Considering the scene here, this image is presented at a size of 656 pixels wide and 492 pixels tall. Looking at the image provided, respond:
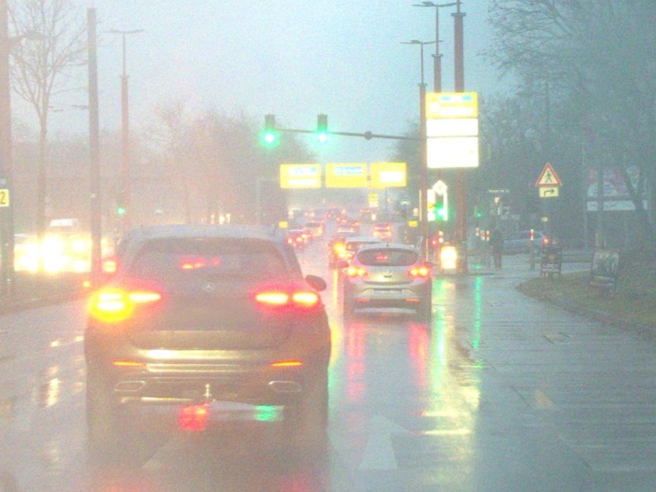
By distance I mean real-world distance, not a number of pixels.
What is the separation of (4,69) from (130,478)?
127 ft

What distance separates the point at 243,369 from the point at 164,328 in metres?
0.64

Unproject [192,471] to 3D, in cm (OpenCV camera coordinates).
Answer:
(-98, 162, 1697)

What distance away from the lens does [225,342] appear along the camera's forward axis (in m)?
17.0

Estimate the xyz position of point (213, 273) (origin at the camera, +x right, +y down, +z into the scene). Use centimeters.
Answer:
(-83, 20, 1703)

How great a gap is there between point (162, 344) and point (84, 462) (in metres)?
1.03

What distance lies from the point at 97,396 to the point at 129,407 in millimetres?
261

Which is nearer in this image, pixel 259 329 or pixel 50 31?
pixel 259 329

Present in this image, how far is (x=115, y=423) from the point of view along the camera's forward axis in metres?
16.9

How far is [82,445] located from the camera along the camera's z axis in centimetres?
1685

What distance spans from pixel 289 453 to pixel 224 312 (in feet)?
3.68

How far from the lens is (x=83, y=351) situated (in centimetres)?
1703

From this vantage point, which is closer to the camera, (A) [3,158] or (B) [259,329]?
(B) [259,329]

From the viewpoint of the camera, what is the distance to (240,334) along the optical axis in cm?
1699

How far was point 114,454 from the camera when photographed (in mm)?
16778

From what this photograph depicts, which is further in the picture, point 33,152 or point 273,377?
point 33,152

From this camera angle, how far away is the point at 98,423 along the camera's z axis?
16.9m

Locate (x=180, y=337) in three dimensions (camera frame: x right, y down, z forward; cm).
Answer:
(-107, 66, 1701)

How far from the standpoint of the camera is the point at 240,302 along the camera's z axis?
1704 centimetres

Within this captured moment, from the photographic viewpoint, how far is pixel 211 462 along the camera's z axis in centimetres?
1693

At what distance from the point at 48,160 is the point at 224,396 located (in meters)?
38.7
